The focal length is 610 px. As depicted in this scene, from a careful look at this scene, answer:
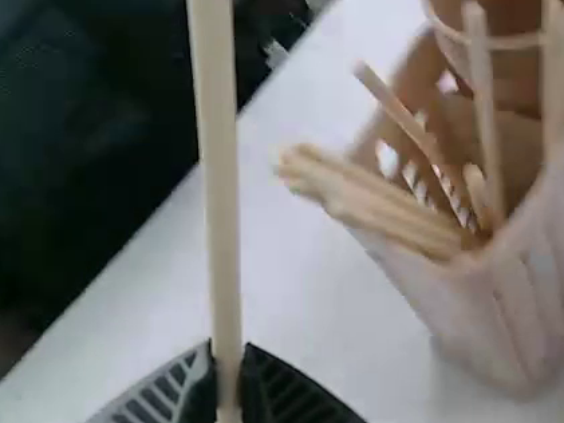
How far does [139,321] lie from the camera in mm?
422

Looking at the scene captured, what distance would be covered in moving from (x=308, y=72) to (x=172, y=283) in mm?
186

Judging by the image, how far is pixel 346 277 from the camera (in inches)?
14.77

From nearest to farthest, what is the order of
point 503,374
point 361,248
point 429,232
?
point 429,232 < point 503,374 < point 361,248

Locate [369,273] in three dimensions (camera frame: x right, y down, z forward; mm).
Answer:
(53, 38, 371)

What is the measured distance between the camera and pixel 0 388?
44.2 cm

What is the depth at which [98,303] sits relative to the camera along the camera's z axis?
444 millimetres

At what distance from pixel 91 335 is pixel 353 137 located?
233 millimetres

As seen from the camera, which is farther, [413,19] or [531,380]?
[413,19]

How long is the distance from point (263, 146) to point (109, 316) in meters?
0.168

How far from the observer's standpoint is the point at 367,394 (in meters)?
0.338

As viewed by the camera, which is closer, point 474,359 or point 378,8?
point 474,359

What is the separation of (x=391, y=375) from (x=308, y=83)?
0.225 m

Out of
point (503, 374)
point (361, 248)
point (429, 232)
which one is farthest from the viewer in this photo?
point (361, 248)

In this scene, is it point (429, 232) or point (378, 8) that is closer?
point (429, 232)

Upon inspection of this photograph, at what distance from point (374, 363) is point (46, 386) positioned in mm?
241

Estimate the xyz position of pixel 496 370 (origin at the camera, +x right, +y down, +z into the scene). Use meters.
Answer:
(0.102, 0.076, 0.297)

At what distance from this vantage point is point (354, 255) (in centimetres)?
38.1

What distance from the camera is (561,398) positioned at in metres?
0.299

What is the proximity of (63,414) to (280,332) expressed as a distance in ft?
0.551

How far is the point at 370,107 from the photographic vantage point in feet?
1.397

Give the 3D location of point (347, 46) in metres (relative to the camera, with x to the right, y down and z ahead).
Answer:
(0.048, -0.121, 0.459)

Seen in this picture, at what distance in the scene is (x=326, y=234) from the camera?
39.4cm
